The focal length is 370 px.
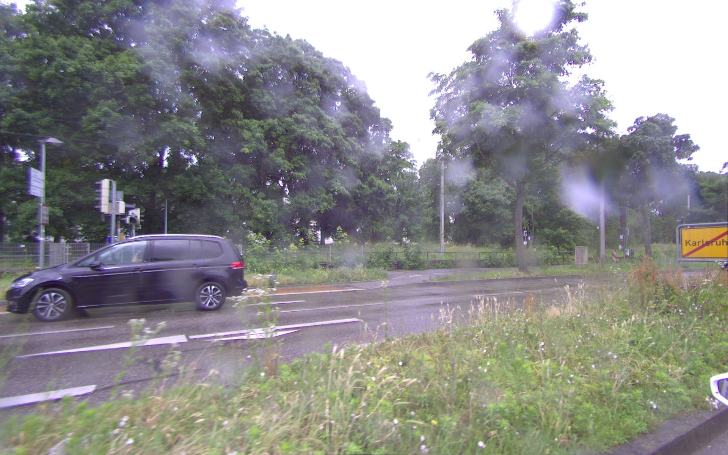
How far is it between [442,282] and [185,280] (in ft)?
31.5

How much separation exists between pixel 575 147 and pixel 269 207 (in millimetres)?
18506

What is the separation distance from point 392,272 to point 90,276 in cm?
1146

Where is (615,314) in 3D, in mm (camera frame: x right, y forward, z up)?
(3744, 5619, -1218)

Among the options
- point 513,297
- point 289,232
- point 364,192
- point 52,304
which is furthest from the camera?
point 364,192

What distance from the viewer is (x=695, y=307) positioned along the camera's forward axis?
544 cm

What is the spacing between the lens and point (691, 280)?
5.73m

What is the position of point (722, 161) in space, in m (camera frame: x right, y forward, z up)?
(28.08, 29.44, 5.19)

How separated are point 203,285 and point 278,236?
65.2 ft

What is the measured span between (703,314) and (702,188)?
34.8 meters

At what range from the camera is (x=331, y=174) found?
31.0 m

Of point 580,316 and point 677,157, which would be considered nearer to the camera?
point 580,316

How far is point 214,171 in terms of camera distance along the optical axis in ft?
76.0

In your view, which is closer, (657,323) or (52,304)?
(657,323)

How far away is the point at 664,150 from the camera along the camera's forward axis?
2541 centimetres

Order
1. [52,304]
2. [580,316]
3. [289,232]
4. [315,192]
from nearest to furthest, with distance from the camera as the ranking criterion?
1. [580,316]
2. [52,304]
3. [289,232]
4. [315,192]

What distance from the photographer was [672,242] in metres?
7.80

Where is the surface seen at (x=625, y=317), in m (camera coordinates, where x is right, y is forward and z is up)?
(3.85, 5.55, -1.24)

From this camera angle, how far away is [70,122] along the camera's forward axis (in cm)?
2134

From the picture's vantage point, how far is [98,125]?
20919mm

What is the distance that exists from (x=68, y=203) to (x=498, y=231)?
35.3 metres

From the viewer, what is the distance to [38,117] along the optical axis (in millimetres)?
20072
